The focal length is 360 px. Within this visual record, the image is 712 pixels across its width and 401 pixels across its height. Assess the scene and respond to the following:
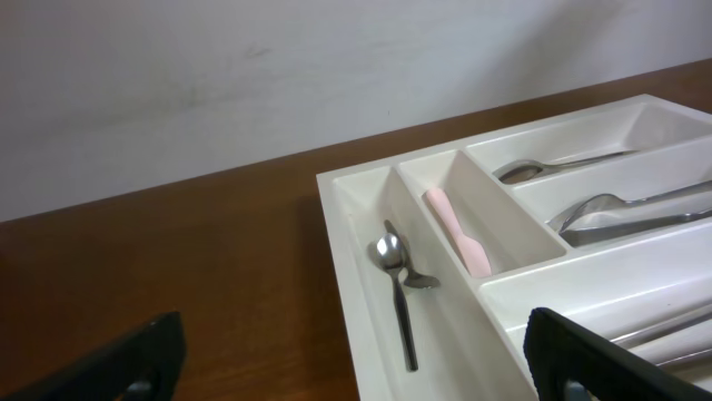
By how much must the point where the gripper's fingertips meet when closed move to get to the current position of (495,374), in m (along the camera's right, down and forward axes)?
(0.090, 0.077, 0.135)

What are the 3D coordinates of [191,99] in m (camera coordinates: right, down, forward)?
(-0.256, -0.157, 0.557)

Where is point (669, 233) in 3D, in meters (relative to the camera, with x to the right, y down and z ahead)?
(0.231, 0.024, 0.265)

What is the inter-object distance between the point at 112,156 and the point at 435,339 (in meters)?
0.57

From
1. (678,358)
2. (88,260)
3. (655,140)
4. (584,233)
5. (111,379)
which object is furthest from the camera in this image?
(88,260)

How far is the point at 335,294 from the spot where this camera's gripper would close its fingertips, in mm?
247

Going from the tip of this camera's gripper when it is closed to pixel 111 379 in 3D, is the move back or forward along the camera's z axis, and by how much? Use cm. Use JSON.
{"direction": "back", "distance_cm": 2.7}

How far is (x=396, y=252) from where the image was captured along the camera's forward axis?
1.131ft

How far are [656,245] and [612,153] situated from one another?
0.21m

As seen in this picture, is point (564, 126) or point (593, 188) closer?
point (593, 188)

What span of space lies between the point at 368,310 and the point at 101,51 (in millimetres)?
531

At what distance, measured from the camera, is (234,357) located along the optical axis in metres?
0.30

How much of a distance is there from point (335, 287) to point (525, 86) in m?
0.51

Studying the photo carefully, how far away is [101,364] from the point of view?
6.6 centimetres

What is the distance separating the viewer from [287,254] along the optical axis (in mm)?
398

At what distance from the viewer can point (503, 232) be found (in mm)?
348

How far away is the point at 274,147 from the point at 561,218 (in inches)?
17.48

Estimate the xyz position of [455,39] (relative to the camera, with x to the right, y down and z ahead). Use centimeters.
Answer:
(15.7, -25.7, 57.2)

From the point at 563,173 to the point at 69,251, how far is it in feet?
2.02

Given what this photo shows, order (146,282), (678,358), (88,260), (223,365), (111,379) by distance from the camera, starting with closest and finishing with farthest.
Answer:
(111,379) → (678,358) → (223,365) → (146,282) → (88,260)

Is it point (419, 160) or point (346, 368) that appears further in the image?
point (419, 160)

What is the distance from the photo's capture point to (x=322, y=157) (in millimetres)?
592

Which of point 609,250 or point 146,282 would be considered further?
point 146,282

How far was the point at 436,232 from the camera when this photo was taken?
0.32m

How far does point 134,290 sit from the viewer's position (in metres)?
0.39

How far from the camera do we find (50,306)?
39.5 centimetres

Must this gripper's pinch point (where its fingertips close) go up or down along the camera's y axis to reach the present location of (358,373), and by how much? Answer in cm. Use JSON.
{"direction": "down", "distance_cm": 6.9}
